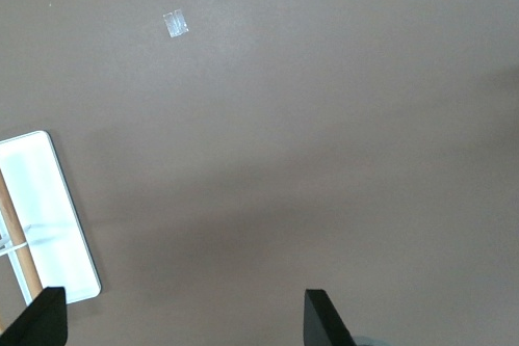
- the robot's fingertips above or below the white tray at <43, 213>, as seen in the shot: below
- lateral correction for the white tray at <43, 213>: left by 9 inches
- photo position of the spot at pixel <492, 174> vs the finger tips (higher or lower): higher
